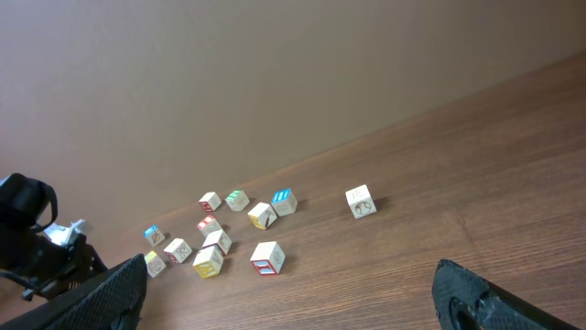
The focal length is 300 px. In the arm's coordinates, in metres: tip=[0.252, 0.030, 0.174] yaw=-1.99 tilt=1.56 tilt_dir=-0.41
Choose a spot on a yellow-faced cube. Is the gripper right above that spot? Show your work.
Yellow-faced cube: at (208, 261)
Going straight down, the gripper lands: below the picture
Gap right in the picture ≈ -0.209 m
Gap up in the picture ≈ 0.251 m
Picture right, in the arm's axes = (cos(yaw), sin(yaw)) = (cos(-1.99), sin(-1.99)) = (-0.407, -0.913)
Picture up, in the arm's axes = (-sin(yaw), cos(yaw)) = (0.913, -0.407)
Move = gap right × picture right + gap up × picture up = -0.209 × (-0.407, -0.913) + 0.251 × (0.913, -0.407) = (0.314, 0.089) m
New position = tip + move = (0.252, 0.030) + (0.314, 0.089) = (0.566, 0.119) m
Length of the move = √(0.314² + 0.089²) = 0.326 m
Lined up (within 0.02 m)? 0.326 ≥ 0.02, so no
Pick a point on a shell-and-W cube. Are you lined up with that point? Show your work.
Shell-and-W cube: at (284, 202)
Going straight down, the gripper lands: below the picture
Gap right in the picture ≈ -0.092 m
Gap up in the picture ≈ 0.331 m
Picture right, in the arm's axes = (cos(yaw), sin(yaw)) = (cos(-1.99), sin(-1.99)) = (-0.407, -0.913)
Picture up, in the arm's axes = (-sin(yaw), cos(yaw)) = (0.913, -0.407)
Move = gap right × picture right + gap up × picture up = -0.092 × (-0.407, -0.913) + 0.331 × (0.913, -0.407) = (0.340, -0.051) m
New position = tip + move = (0.252, 0.030) + (0.340, -0.051) = (0.592, -0.021) m
Length of the move = √(0.340² + (-0.051)²) = 0.344 m
Lined up (within 0.02 m)? 0.344 ≥ 0.02, so no
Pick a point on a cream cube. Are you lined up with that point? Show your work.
Cream cube: at (267, 259)
Going straight down, the gripper lands: below the picture
Gap right in the picture ≈ -0.109 m
Gap up in the picture ≈ 0.208 m
Picture right, in the arm's axes = (cos(yaw), sin(yaw)) = (cos(-1.99), sin(-1.99)) = (-0.407, -0.913)
Picture up, in the arm's axes = (-sin(yaw), cos(yaw)) = (0.913, -0.407)
Move = gap right × picture right + gap up × picture up = -0.109 × (-0.407, -0.913) + 0.208 × (0.913, -0.407) = (0.234, 0.015) m
New position = tip + move = (0.252, 0.030) + (0.234, 0.015) = (0.486, 0.045) m
Length of the move = √(0.234² + 0.015²) = 0.234 m
Lined up (within 0.02 m)? 0.234 ≥ 0.02, so no
